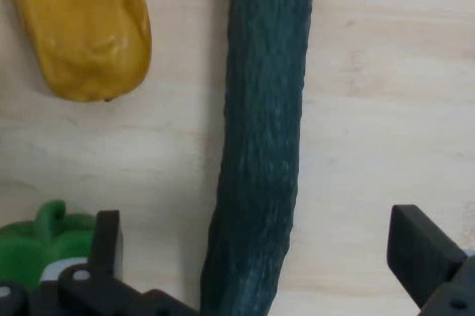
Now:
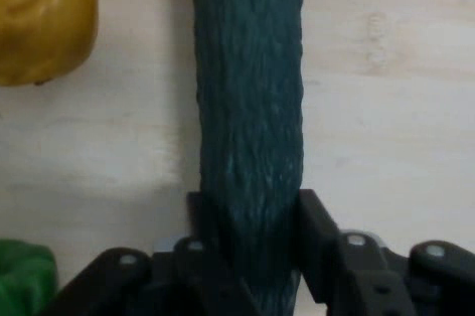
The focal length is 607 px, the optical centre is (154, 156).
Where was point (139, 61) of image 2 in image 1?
[179, 84]
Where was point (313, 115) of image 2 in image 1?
[310, 126]
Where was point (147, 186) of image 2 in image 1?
[183, 177]
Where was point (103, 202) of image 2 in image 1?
[150, 189]
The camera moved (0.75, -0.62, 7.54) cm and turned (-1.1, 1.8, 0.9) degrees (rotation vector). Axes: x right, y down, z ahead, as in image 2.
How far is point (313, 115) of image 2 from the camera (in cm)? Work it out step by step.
Same point in image 1: (310, 126)
Lens distortion: small
Without the rotation = (310, 126) rotated by (1.1, -1.8, -0.9) degrees = (289, 112)
Disparity in x = 289 - 313 = -24 px
Pixels from centre = 289 - 154 = 135 px
Depth = (focal length * move right - pixels from centre * move ahead) / disparity = (607 * 0.75 - 135 * 7.54) / (-24) = (455.25 - 1017.9) / (-24) = -562.65 / (-24) = 23.4 cm
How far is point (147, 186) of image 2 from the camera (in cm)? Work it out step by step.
Same point in image 1: (183, 177)
Lens distortion: small
Without the rotation = (183, 177) rotated by (1.1, -1.8, -0.9) degrees = (164, 165)
Disparity in y = 165 - 186 = -21 px
Pixels from centre = 165 - 156 = 9 px
Depth = (focal length * move down - pixels from centre * move ahead) / disparity = (607 * (-0.62) - 9 * 7.54) / (-21) = (-376.34 - 67.86) / (-21) = -444.2 / (-21) = 21.2 cm
